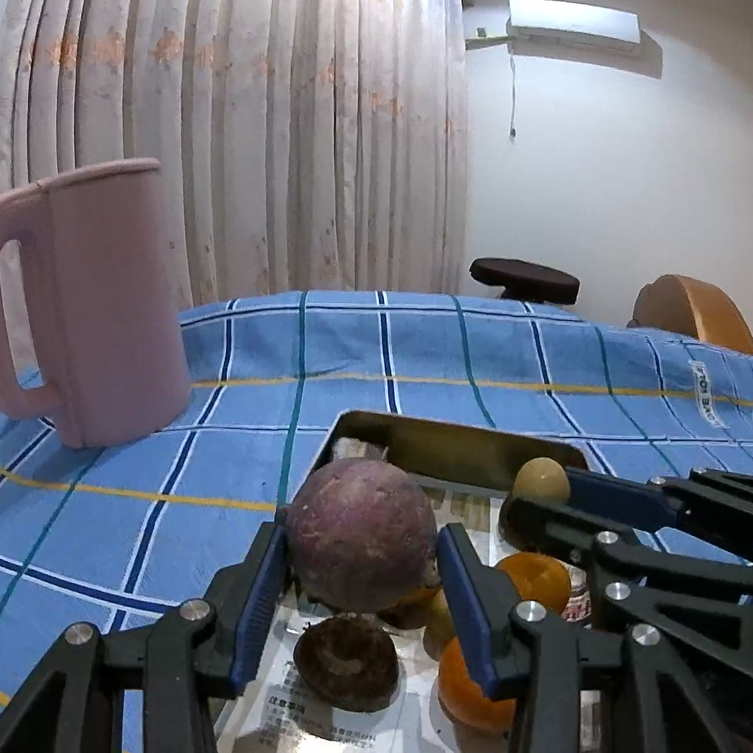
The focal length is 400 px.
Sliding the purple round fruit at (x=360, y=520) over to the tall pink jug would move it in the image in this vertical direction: up.
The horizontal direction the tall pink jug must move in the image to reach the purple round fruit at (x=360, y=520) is right.
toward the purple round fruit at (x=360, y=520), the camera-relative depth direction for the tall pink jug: closer
